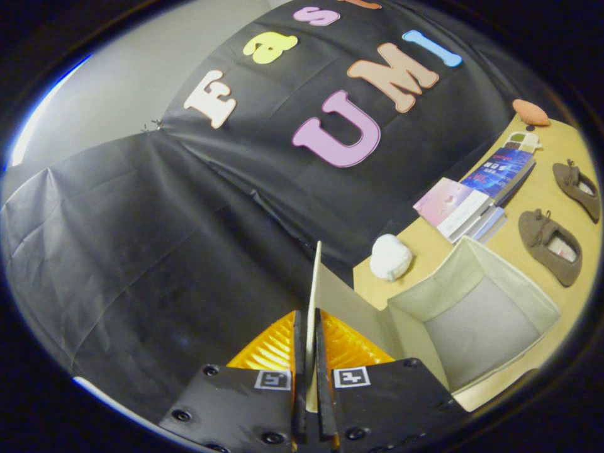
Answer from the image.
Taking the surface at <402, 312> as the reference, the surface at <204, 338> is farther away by 9.4 centimetres.
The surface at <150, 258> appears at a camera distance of 44.6 centimetres.
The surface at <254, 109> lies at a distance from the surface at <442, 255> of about 95.5 centimetres.
